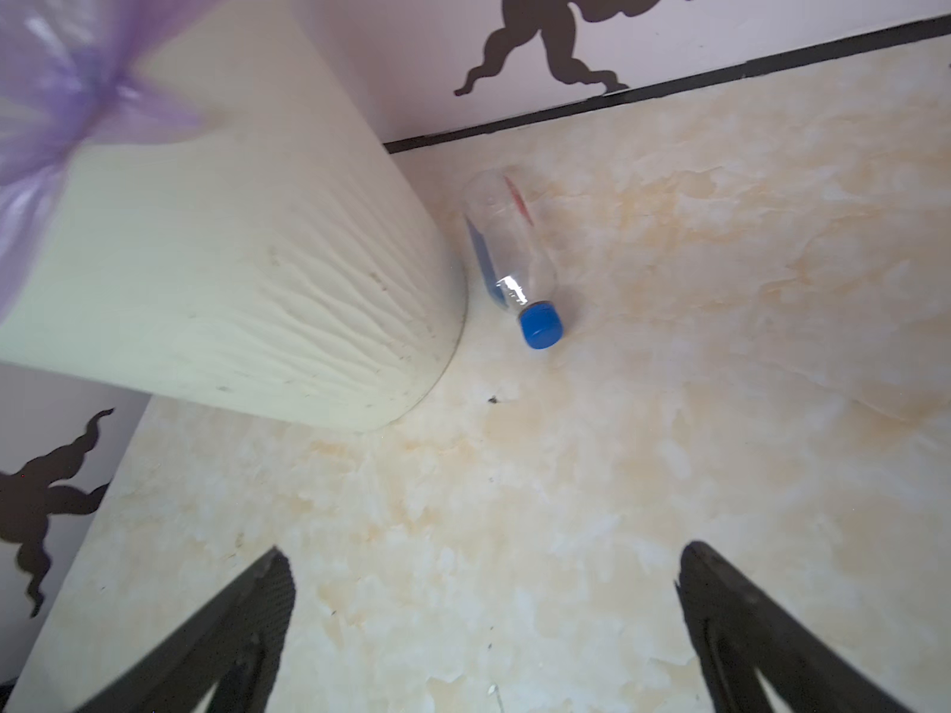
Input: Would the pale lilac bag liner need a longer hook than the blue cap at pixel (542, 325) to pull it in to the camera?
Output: No.
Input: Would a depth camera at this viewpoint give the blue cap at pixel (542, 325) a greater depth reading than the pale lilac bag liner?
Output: Yes.
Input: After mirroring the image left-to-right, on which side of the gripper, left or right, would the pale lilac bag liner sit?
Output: Right.
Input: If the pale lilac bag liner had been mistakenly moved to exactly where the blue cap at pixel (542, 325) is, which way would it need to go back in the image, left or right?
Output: Left.
